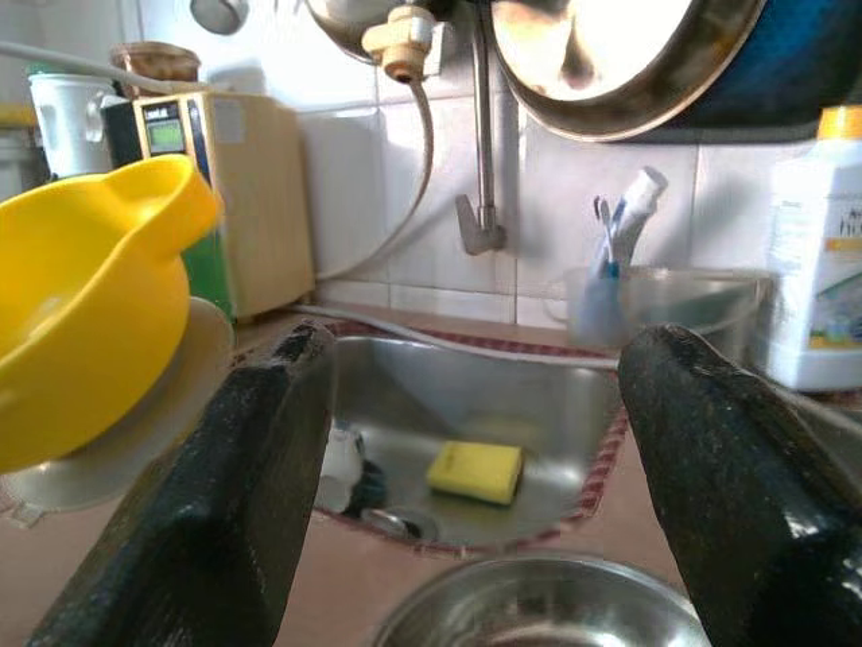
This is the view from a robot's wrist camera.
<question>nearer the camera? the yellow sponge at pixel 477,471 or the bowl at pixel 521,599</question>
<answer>Going with the bowl.</answer>
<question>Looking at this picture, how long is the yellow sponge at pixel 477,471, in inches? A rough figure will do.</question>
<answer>I'd say 4 inches.</answer>
